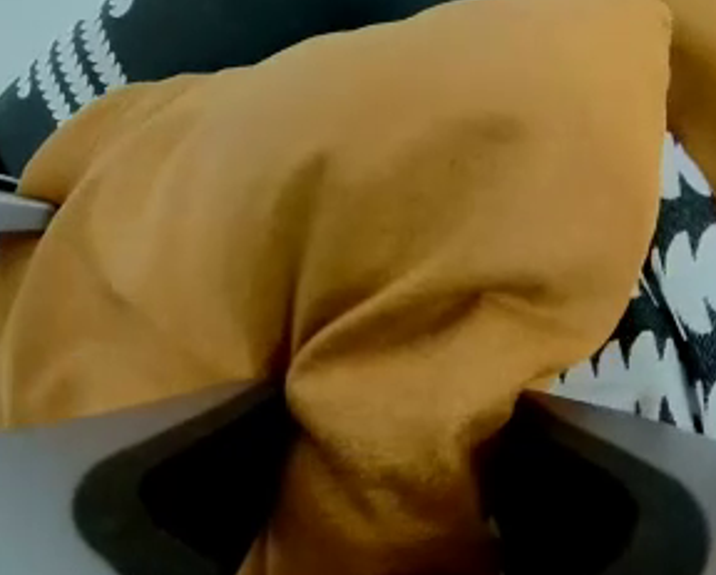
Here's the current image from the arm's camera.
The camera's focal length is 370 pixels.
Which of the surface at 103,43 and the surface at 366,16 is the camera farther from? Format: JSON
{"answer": "surface at 103,43"}
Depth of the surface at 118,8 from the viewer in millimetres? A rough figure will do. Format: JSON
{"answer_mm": 373}
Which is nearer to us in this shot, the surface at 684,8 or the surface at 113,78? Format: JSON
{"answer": "surface at 684,8"}
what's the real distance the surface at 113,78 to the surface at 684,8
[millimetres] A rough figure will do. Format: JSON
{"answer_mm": 623}
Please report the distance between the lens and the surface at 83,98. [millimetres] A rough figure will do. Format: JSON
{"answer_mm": 453}
